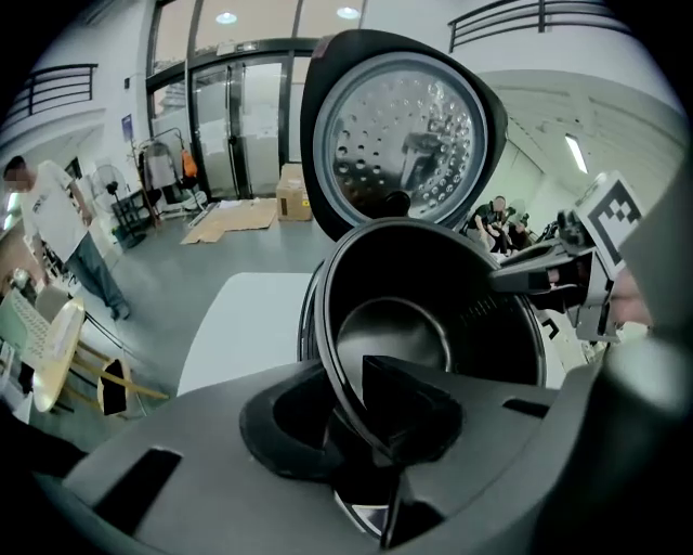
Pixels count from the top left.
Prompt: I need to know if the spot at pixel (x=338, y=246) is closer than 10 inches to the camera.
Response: Yes

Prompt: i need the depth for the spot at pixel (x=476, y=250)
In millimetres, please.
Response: 178 millimetres

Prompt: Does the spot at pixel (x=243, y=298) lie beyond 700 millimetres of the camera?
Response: No

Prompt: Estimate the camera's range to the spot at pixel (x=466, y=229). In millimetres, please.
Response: 2508 millimetres

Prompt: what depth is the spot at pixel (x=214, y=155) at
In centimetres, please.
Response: 186.0 centimetres

